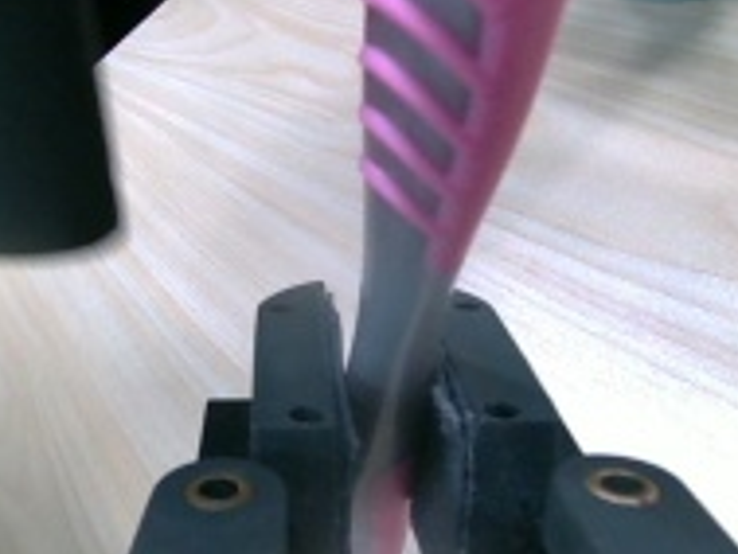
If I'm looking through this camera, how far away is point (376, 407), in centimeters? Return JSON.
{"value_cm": 8.5}
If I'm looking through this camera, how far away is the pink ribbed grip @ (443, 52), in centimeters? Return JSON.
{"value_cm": 5.9}
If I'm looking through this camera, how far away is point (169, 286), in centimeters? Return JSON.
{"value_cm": 28.2}
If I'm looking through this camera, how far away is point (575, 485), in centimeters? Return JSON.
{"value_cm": 7.3}
